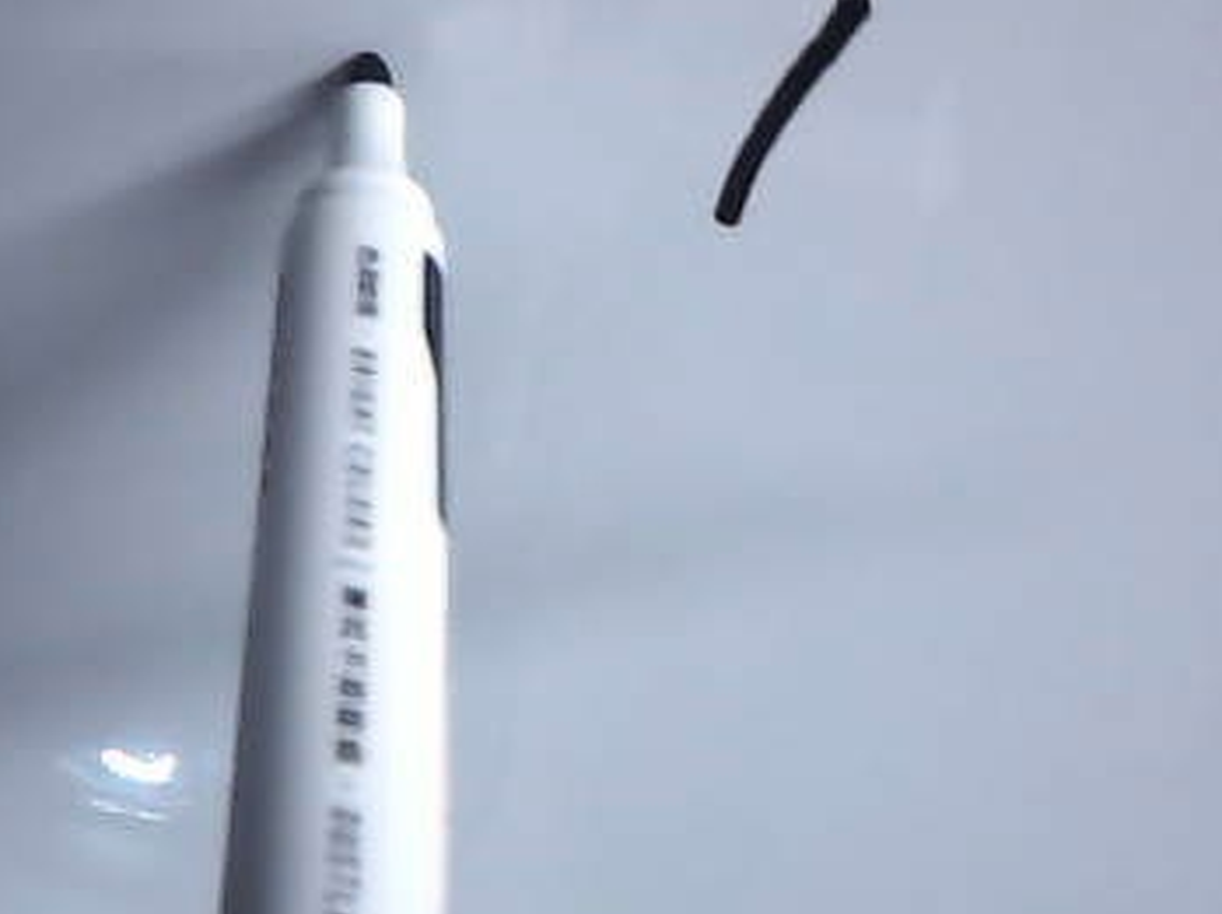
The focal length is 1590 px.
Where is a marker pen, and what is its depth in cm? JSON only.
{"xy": [334, 884], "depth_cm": 9.9}
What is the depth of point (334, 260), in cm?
13.2
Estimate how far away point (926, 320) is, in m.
0.169
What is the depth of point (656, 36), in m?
0.156
